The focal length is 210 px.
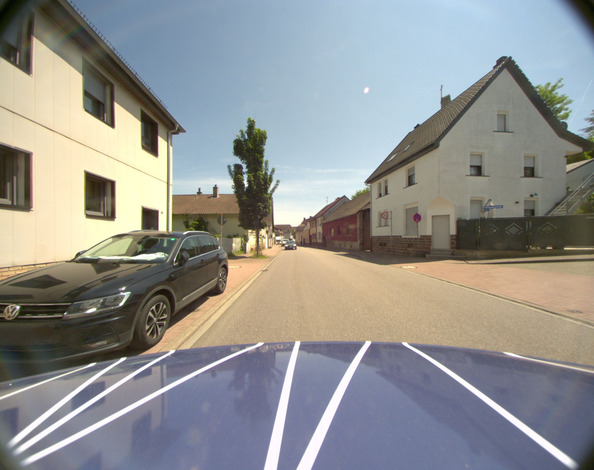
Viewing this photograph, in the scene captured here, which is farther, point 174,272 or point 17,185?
point 17,185

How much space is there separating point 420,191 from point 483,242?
4817 mm

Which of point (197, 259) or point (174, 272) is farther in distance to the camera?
point (197, 259)

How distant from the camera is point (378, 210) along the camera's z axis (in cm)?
1999

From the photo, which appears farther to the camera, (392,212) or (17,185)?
(392,212)

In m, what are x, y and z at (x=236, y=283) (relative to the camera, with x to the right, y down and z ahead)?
(-2.23, 1.64, 7.51)

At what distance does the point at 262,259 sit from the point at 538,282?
1310 cm

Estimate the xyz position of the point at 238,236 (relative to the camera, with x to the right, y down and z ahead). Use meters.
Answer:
(-5.64, -0.12, 19.85)

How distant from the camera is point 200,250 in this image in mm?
4684

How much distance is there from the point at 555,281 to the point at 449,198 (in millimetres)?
6796

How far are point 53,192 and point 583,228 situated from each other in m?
19.1

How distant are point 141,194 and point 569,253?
18.5 m

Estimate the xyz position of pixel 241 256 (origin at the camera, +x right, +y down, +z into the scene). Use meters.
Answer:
(-4.65, 1.59, 17.05)

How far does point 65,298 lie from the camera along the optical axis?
2368 mm

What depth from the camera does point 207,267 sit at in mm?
4679

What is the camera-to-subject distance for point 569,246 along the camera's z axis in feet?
32.0

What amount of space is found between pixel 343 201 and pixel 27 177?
41.4 m

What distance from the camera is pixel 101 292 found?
2526 millimetres

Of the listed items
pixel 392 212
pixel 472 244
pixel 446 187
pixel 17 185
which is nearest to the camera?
pixel 17 185

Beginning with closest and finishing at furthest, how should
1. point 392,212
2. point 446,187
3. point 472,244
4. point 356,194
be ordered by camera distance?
point 472,244 < point 446,187 < point 392,212 < point 356,194

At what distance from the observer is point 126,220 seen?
6.66 metres

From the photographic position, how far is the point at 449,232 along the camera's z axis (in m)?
13.0

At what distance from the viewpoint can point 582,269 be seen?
8.06 metres
